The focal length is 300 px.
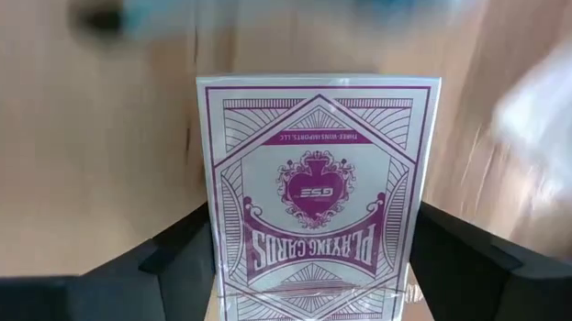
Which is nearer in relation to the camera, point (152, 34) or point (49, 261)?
point (152, 34)

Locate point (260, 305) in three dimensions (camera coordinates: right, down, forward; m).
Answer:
(-0.008, 0.048, 0.097)

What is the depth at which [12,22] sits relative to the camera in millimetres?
87

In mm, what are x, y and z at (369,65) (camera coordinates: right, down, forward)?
(29, -32, 102)

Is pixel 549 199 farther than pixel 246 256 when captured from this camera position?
Yes

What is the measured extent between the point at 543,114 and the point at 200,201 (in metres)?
0.136

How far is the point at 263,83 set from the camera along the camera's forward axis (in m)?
0.079

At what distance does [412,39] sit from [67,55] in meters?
0.111

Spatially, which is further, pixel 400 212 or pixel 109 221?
pixel 109 221

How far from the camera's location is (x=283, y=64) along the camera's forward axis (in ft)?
0.324

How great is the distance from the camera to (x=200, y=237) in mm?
81

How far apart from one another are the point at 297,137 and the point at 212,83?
2.7 cm

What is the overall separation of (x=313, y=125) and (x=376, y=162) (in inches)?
0.85

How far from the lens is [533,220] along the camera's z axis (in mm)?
133

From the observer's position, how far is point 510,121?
0.375 feet

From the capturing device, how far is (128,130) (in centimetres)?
10.1

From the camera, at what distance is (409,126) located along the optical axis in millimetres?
85

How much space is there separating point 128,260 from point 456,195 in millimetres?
122

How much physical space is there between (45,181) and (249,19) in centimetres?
9.1

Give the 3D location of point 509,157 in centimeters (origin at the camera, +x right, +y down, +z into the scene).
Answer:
(9.1, -0.1, 12.0)

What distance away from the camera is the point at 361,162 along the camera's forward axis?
87 mm
